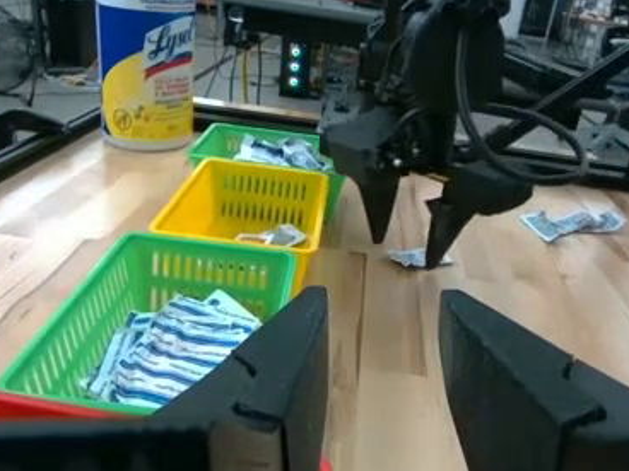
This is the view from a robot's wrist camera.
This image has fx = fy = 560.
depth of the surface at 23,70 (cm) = 313
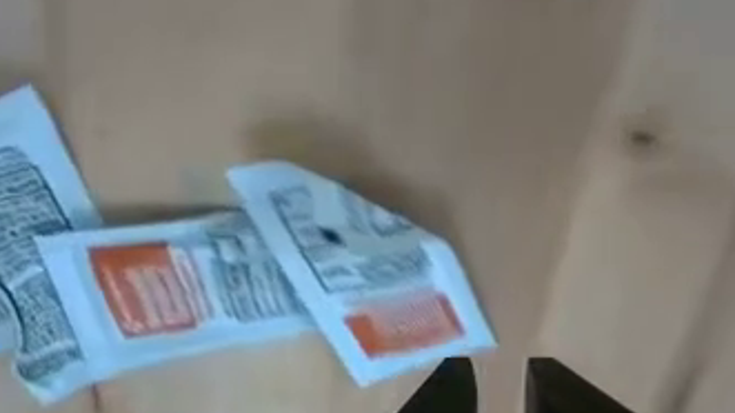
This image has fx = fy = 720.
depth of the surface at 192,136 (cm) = 13
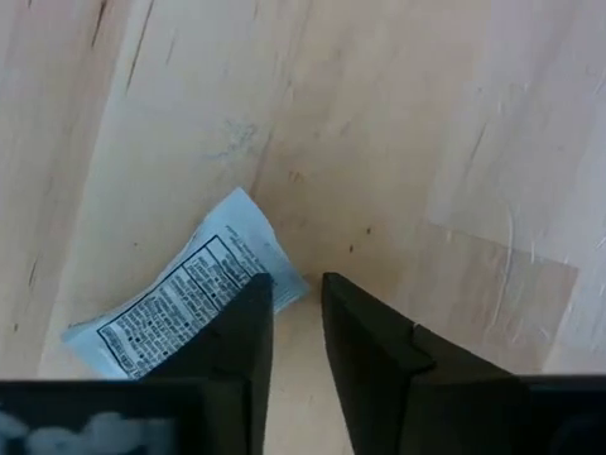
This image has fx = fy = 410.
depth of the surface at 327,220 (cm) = 11
